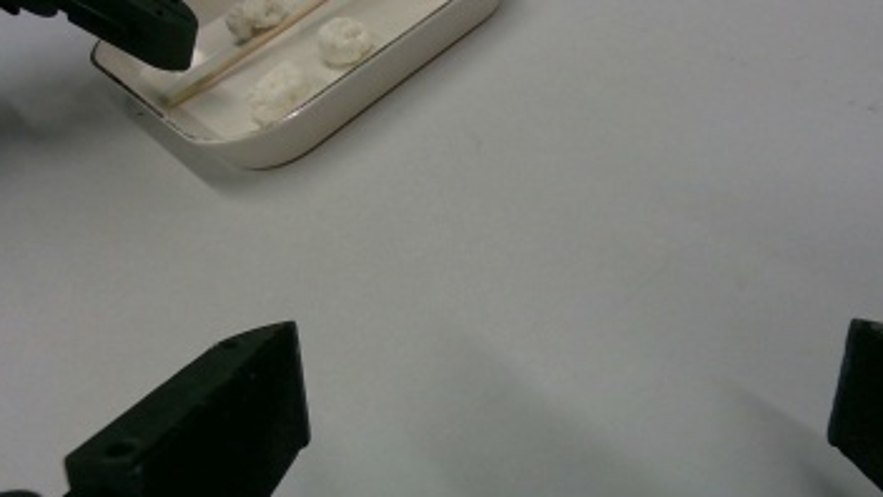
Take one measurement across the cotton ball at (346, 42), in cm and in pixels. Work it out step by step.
Actual size ≈ 1.9 cm
Edge pixels: (319, 42), (370, 42)
Apparent size = 370 − 319 = 51 px
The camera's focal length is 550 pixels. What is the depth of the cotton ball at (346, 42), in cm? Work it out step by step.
Depth = focal length × actual size ÷ apparent size = 550 × 1.9 ÷ 51 = 20.5 cm
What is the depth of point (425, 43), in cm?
20.4
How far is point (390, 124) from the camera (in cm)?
19.6
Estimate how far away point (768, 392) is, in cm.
11.5
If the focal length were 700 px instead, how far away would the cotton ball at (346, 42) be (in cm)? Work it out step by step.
Depth = focal length × actual size ÷ apparent size = 700 × 1.9 ÷ 51 = 26.1 cm
